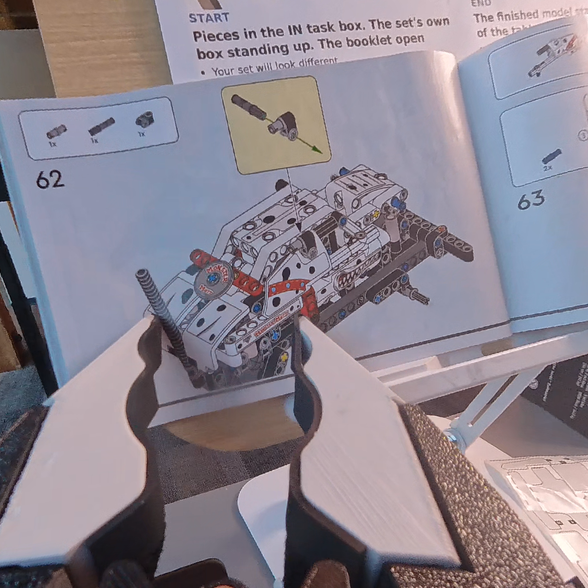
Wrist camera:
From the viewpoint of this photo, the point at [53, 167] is 14.0 centimetres away.
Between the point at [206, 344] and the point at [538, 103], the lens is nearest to the point at [206, 344].
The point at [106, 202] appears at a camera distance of 14.4 centimetres.
